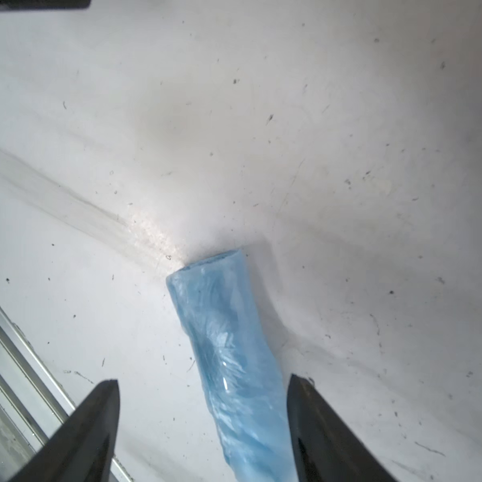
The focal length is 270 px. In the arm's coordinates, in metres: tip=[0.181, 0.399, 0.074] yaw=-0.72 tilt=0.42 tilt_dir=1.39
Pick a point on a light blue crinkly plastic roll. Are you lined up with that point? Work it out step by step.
Light blue crinkly plastic roll: pixel (210, 288)
Where the gripper would land: (217, 357)
Offset right in the image: about -0.004 m
Offset up in the image: about 0.029 m
Image right, in the arm's axes = (cos(yaw), sin(yaw)) = (cos(-0.72), sin(-0.72)) = (0.752, -0.659)
Image up, in the arm's axes = (-sin(yaw), cos(yaw)) = (0.659, 0.752)
Move = offset right * image right + offset up * image up = -0.004 * (0.752, -0.659) + 0.029 * (0.659, 0.752) = (0.016, 0.024) m
New position = tip + move = (0.181, 0.399) + (0.016, 0.024) = (0.197, 0.423) m
Distance to move = sqrt(0.016^2 + 0.024^2) = 0.029 m
Lined up (within 0.02 m)? 0.029 >= 0.02, so no
